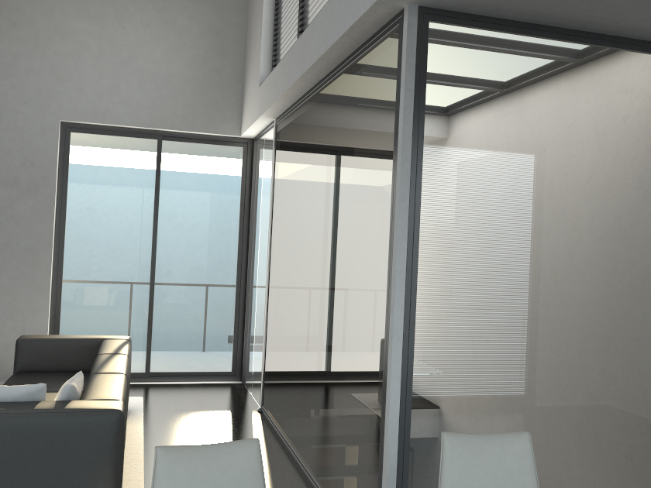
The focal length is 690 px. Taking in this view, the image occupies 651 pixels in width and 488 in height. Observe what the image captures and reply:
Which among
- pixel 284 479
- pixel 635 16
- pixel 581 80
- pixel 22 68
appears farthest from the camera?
pixel 22 68

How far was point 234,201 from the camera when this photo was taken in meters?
7.65

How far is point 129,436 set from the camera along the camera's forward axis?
536 centimetres

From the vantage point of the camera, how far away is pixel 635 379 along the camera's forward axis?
3525mm

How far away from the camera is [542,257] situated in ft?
11.1

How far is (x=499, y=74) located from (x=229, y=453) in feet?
7.28

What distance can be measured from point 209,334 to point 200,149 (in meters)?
2.03

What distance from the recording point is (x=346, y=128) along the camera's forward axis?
4.10 m

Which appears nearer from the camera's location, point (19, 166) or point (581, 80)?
point (581, 80)

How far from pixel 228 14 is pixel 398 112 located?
486cm

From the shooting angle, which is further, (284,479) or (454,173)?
(284,479)

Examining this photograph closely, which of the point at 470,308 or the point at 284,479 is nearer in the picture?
the point at 470,308

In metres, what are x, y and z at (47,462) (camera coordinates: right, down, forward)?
(-1.38, 1.09, 3.47)

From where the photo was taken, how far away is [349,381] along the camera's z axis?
3794 mm

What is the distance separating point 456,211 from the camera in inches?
128

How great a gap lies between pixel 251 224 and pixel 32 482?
4378 millimetres

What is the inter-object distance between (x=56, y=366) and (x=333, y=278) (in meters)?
2.94

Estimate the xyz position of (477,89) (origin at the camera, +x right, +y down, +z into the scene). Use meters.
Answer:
(0.73, -0.74, 3.28)

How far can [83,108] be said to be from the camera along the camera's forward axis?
7113 mm

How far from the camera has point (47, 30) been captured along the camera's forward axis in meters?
7.02

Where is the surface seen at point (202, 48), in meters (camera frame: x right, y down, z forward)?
(-1.33, -2.11, 7.42)

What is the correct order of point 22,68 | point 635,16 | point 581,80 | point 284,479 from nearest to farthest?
point 635,16 → point 581,80 → point 284,479 → point 22,68

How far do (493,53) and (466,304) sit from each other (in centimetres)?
122
